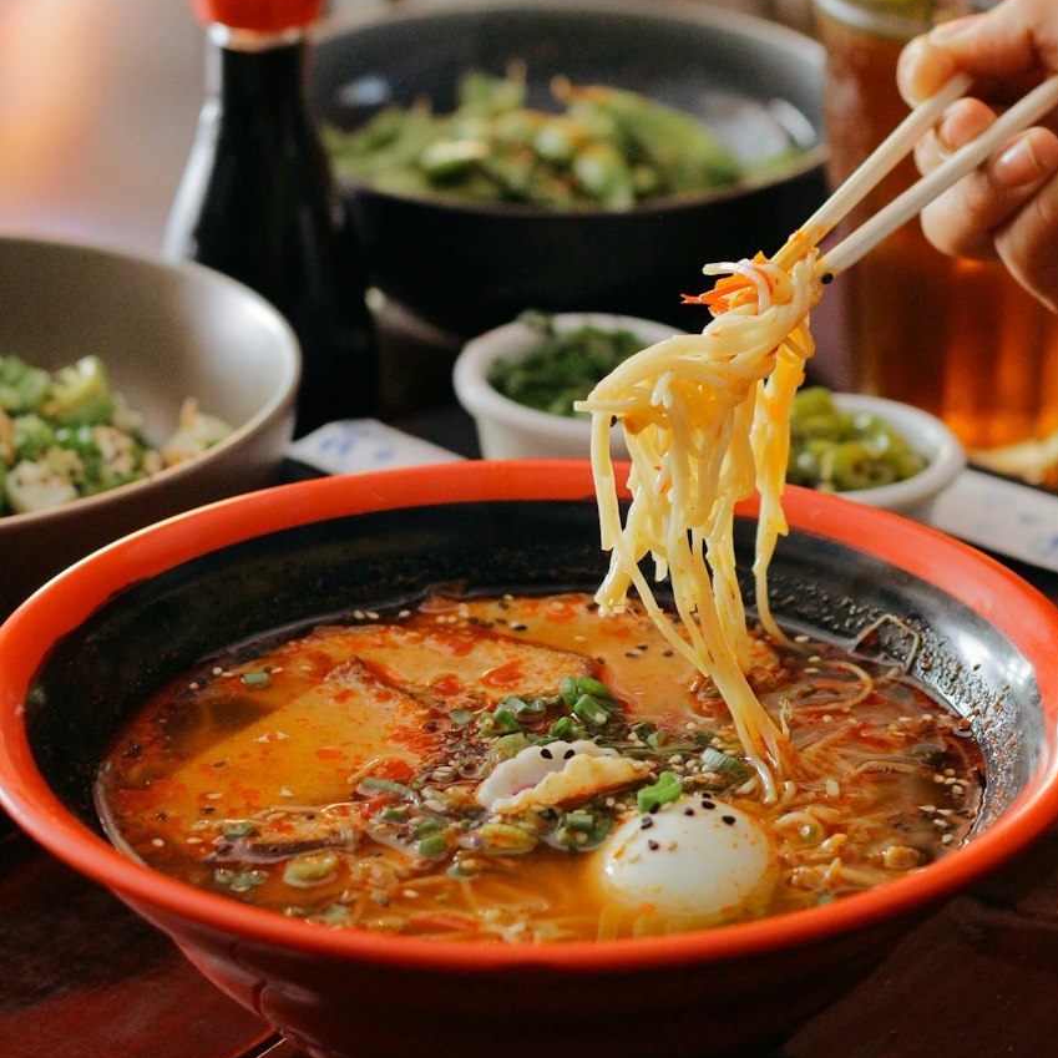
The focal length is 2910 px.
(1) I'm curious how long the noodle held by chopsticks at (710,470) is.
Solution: 111 millimetres
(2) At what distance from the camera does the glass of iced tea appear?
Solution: 788 millimetres
